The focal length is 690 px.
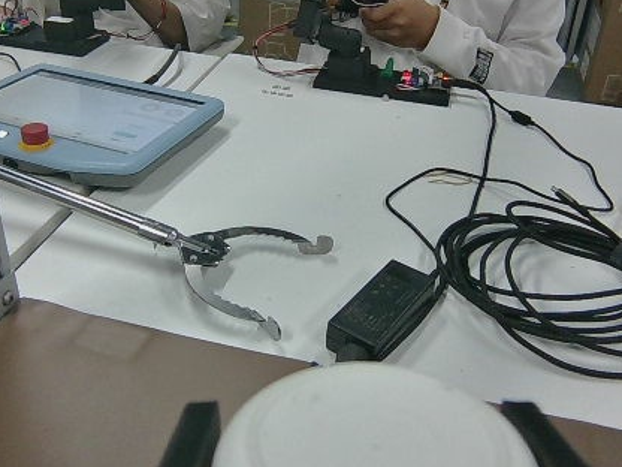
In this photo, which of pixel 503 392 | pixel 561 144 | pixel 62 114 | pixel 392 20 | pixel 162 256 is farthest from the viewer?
pixel 392 20

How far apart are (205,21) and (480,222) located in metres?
0.786

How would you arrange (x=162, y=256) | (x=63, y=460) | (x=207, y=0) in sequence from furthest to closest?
1. (x=207, y=0)
2. (x=162, y=256)
3. (x=63, y=460)

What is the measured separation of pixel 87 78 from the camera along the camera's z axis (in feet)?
2.928

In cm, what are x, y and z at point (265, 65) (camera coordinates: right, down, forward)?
(-7.0, -25.8, 104.6)

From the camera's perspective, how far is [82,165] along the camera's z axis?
71.7 centimetres

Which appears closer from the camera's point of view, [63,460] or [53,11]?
[63,460]

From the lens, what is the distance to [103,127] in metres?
0.786

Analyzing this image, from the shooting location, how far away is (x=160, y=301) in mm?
606

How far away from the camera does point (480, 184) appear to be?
0.793m

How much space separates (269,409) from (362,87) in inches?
34.65

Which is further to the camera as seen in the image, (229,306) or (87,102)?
(87,102)

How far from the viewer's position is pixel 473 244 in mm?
683

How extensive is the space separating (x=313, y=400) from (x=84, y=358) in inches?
13.69

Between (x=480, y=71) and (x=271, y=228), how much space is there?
0.644 meters

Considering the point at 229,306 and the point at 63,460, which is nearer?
the point at 63,460

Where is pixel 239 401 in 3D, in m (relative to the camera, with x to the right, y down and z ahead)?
(-0.043, 0.101, 0.426)

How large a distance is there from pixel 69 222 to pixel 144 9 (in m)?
0.539

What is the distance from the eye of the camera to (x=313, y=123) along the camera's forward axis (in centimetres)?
89.7

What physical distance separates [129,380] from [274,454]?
0.334m

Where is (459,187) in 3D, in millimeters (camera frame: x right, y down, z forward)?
(169, -52, 785)

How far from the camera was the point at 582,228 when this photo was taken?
2.313 ft

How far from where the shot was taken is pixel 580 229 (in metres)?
0.702
